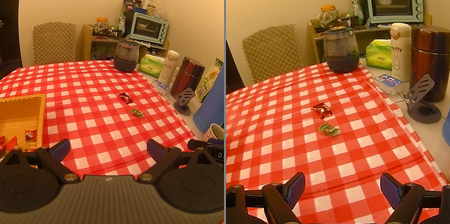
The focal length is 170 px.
Length of the straight line joining the spot at pixel (x=238, y=107) and the brown jar seen at (x=431, y=63)? Tell me briefly. Answer: From the spot at pixel (x=238, y=107) to the brown jar seen at (x=431, y=63) it is 64.8 cm.
Length of the straight line joining the spot at pixel (x=236, y=17) and the spot at pixel (x=289, y=122)? Tell me briefly. Answer: From the spot at pixel (x=236, y=17) to the spot at pixel (x=289, y=122) it is 134.2 cm.
Length of the straight line joining the spot at pixel (x=368, y=136) and the spot at pixel (x=381, y=69)? Tell me briefly. Answer: From the spot at pixel (x=368, y=136) to the spot at pixel (x=381, y=69) it is 35.2 cm.
Length of the straight line joining the spot at pixel (x=388, y=153) and the spot at pixel (x=400, y=68)? Tell me briefly. Answer: From the spot at pixel (x=388, y=153) to the spot at pixel (x=400, y=68) it is 30.6 cm.
